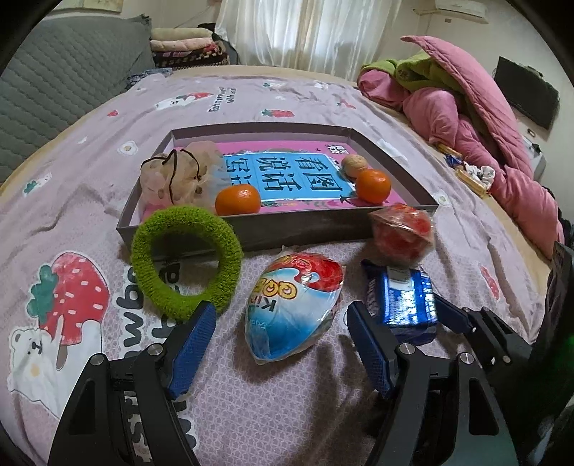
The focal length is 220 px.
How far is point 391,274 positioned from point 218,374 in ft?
0.452

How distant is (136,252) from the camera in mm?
120

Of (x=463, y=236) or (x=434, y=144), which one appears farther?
(x=434, y=144)

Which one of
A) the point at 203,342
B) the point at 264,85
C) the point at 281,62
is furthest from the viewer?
the point at 281,62

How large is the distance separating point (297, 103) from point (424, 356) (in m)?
0.621

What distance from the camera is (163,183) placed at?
0.155 m

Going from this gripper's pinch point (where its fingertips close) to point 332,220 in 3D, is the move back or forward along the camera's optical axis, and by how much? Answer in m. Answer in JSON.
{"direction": "forward", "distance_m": 0.042}

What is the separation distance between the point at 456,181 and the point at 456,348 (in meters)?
0.355

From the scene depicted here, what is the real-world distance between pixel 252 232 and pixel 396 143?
435mm

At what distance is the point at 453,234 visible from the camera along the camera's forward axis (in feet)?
0.743

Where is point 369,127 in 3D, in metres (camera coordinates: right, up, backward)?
(0.211, 0.291, -0.456)

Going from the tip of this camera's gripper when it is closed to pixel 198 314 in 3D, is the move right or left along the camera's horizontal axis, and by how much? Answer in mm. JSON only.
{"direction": "left", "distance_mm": 42}

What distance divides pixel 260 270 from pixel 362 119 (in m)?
0.523

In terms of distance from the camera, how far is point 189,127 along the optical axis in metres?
0.283

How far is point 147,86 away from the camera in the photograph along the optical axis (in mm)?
579

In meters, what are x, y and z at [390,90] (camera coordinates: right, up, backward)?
(0.475, 0.688, -0.715)

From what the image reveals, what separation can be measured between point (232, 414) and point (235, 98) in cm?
62.1

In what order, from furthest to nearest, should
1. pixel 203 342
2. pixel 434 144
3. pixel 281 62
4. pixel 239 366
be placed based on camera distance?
pixel 281 62
pixel 434 144
pixel 239 366
pixel 203 342

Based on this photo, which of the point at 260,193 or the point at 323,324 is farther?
the point at 260,193

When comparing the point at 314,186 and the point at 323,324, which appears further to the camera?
the point at 314,186

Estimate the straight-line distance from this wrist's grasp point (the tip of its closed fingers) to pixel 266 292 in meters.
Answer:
0.024

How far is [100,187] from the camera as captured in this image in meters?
0.209

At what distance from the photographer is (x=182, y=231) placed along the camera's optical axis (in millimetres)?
125

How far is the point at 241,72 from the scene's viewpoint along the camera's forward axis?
3.003 ft

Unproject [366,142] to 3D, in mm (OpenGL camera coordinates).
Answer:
(134, 166, -310)

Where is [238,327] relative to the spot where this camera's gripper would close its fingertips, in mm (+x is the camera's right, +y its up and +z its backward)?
(-29, -18, -6)

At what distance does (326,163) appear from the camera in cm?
28.4
